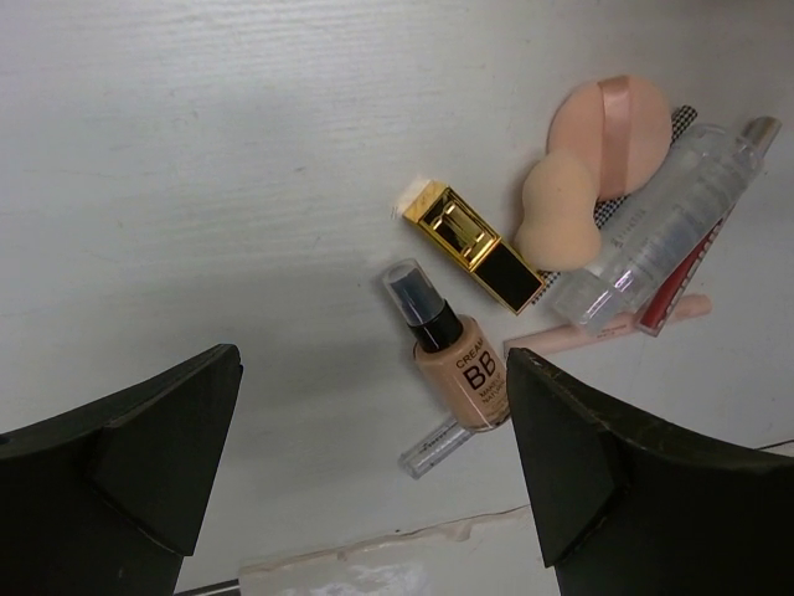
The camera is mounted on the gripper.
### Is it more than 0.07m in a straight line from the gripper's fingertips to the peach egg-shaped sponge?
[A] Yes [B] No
A

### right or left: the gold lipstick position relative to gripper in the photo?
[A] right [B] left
A

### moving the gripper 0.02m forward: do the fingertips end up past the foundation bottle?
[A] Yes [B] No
B

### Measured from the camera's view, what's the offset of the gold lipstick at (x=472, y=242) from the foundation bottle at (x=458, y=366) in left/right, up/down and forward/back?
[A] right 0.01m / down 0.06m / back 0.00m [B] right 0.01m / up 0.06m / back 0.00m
B

